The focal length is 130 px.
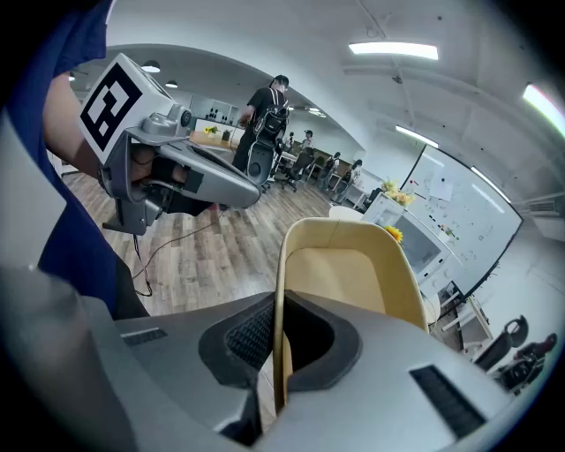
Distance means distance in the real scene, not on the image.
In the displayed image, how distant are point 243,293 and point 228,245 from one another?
49.5 cm

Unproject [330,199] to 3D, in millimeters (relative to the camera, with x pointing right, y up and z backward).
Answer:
(1455, 792, -3938)

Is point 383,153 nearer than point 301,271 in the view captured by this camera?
No

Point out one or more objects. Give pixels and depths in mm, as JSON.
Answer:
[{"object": "container", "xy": [349, 270], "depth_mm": 135}]

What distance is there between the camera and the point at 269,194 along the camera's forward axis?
2573mm

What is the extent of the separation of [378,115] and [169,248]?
5.580 m

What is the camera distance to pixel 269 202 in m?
2.308

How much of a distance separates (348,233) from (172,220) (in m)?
1.604

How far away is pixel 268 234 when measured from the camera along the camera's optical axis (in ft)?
5.288

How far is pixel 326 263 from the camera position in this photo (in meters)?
0.137

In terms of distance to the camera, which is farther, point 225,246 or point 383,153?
point 383,153

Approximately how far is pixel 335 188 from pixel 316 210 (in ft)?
5.113

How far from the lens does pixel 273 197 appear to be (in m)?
2.528

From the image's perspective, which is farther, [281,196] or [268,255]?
[281,196]

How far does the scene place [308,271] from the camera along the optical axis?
0.133 meters

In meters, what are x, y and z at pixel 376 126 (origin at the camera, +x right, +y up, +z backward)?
(3.192, 3.396, -3.390)

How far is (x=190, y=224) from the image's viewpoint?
1.227m

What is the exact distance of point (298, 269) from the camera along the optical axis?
13.2 cm
